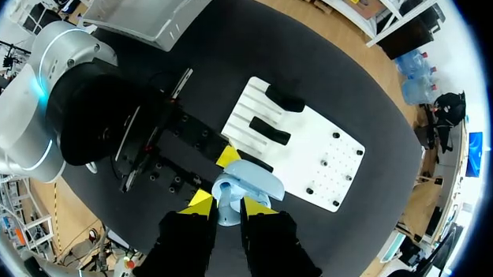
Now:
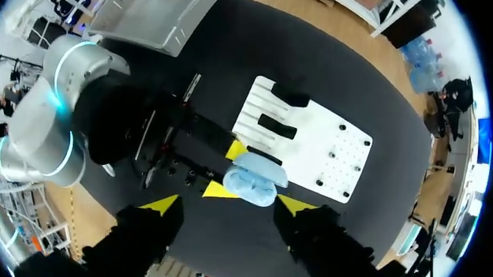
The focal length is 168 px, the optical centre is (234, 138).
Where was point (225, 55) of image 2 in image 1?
[220, 53]
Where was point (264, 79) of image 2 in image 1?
[258, 80]
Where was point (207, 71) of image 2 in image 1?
[200, 68]
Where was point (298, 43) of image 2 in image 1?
[296, 46]
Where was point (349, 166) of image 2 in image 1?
[340, 174]
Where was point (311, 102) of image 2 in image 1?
[306, 107]
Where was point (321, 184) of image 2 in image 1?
[311, 192]
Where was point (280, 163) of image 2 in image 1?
[271, 170]
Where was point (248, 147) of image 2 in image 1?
[238, 152]
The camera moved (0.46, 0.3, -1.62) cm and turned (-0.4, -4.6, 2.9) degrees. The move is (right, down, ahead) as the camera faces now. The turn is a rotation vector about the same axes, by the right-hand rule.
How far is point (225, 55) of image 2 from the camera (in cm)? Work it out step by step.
Match in image 1: (220, 53)
Lens distortion: too large to triangulate
Depth ≈ 30.8 cm
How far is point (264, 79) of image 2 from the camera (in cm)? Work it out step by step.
Match in image 1: (258, 80)
Lens distortion: small
Corrected for the turn = (258, 80) rotated by (0.4, 4.6, -2.9) degrees = (269, 76)
Disparity in x = 269 - 264 = 5 px, too small to triangulate
Depth ≈ 29.5 cm
